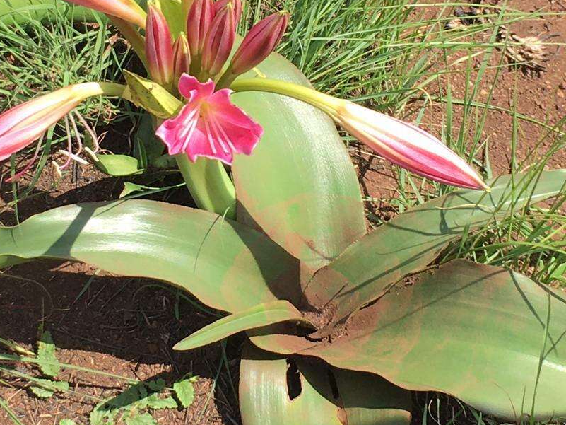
breadth of the elongated tubular bud at (379, 133) (centimeters): 2.7
front-most of the leaf with brown edge at (133, 252), the flower bud at (22, 126): flower bud
length of the elongated tubular bud at (379, 133) (centimeters): 19.3
